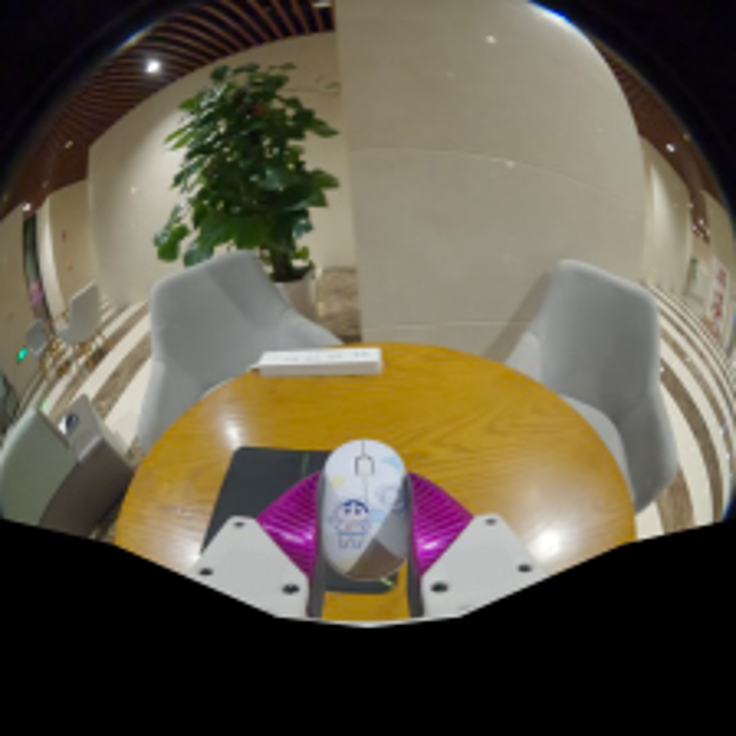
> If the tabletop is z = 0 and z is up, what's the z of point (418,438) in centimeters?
0.0
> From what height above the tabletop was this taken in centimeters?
33.9
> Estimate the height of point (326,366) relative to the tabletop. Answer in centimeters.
1.7
